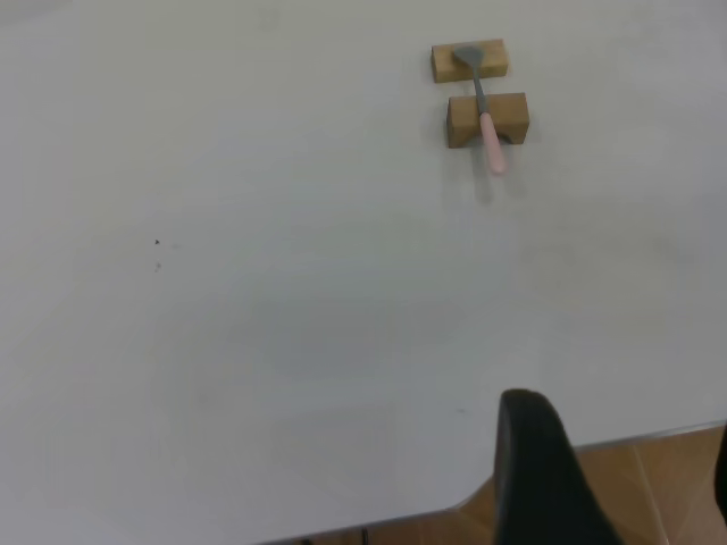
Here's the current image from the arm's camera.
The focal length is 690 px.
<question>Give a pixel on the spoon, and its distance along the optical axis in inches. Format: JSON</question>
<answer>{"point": [485, 117], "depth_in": 21.1}</answer>
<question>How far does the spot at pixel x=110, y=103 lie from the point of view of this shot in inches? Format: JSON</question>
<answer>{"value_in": 23.7}</answer>
